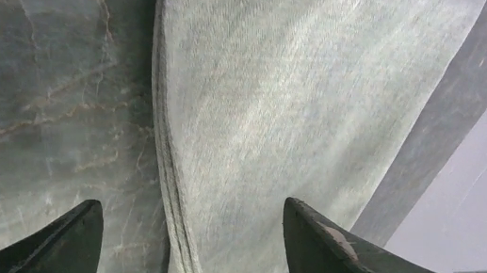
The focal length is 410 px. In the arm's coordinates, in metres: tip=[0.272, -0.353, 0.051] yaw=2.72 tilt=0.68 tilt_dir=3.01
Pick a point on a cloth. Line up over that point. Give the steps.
Cloth: pixel (313, 27)
Spot straight below the gripper: (133, 155)
Error right in the image ≈ 0.090 m
Error up in the image ≈ 0.037 m
Image right, in the arm's axes = (cos(yaw), sin(yaw)) = (cos(2.72), sin(2.72)) = (-0.912, 0.409)
Image up, in the arm's axes = (-sin(yaw), cos(yaw)) = (-0.409, -0.912)
Move = error right × image right + error up × image up = 0.090 × (-0.912, 0.409) + 0.037 × (-0.409, -0.912) = (-0.097, 0.003) m
New position = tip + move = (0.272, -0.353) + (-0.097, 0.003) = (0.175, -0.350) m
Distance to move = √((-0.097)² + 0.003²) = 0.097 m
Lined up to begin with (within 0.02 m)? 0.097 ≥ 0.02, so no
